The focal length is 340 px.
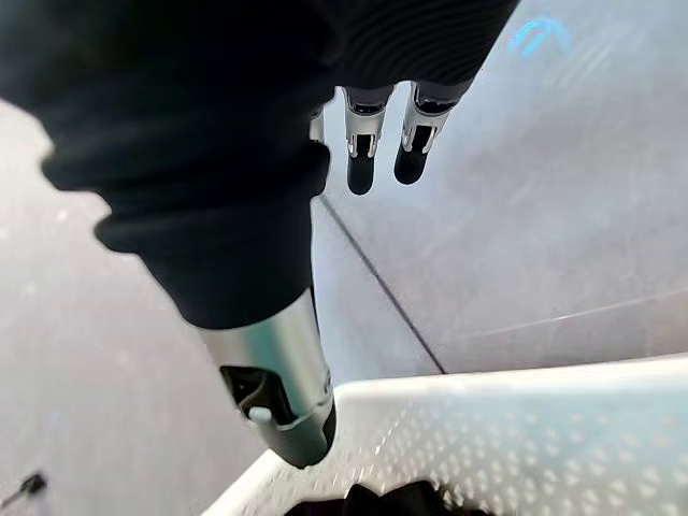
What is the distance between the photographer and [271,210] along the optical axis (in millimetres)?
66

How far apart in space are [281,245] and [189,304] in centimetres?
3.2

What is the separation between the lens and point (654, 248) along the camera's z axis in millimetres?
338

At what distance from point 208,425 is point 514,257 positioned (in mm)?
647

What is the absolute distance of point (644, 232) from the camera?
338 millimetres

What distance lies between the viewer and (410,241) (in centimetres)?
51.3

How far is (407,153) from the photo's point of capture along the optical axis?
166 millimetres

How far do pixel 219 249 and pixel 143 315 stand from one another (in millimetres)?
675

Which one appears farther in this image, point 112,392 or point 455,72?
point 112,392

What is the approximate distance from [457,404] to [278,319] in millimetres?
195

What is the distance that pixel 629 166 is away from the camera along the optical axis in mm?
326

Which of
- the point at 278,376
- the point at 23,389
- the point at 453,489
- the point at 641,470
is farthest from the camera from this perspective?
the point at 23,389

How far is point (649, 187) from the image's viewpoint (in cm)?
32.3

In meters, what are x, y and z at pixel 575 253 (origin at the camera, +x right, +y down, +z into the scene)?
(0.279, -0.023, 0.383)

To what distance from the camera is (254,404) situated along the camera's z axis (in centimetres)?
9.0

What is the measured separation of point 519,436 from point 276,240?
8.00 inches

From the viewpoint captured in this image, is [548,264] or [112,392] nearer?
[548,264]

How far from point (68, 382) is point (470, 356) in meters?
0.661

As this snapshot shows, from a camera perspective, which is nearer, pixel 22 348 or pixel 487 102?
pixel 487 102

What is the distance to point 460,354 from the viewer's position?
531 mm

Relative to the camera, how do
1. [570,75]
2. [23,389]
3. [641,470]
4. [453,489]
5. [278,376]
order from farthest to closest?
[23,389] → [570,75] → [453,489] → [641,470] → [278,376]

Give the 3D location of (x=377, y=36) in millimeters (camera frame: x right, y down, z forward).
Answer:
(10, -49, 70)

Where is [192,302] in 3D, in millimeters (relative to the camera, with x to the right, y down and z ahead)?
(-34, 7, 86)
